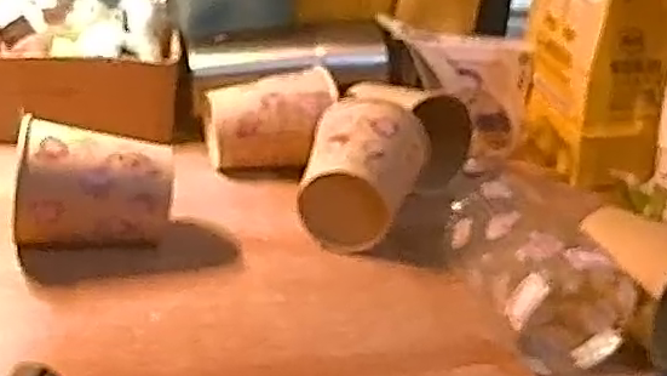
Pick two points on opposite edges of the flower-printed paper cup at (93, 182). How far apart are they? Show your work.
Actual size ≈ 5.8 cm
Edge pixels: (88, 244), (98, 133)
Apparent size = sqrt((98 - 88)^2 + (244 - 133)^2) = 111 px
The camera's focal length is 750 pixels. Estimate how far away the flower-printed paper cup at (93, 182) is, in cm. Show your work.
Depth = focal length * actual size / apparent size = 750 * 5.8 / 111 = 39.2 cm
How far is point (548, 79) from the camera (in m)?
0.588
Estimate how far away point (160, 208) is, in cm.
38.4
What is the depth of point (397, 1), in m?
0.622
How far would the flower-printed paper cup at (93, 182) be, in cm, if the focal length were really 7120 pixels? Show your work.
Depth = focal length * actual size / apparent size = 7120 * 5.8 / 111 = 372.0 cm
